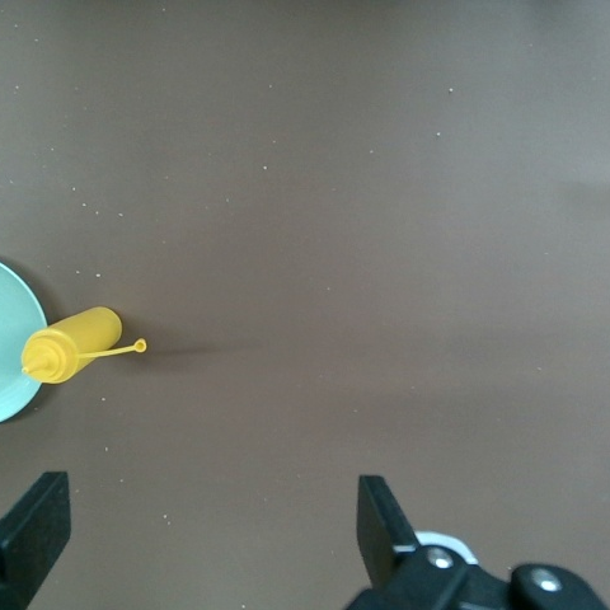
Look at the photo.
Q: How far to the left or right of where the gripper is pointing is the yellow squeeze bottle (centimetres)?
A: 14.4 centimetres left
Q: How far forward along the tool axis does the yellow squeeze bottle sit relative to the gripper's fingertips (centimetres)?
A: 24.9 centimetres
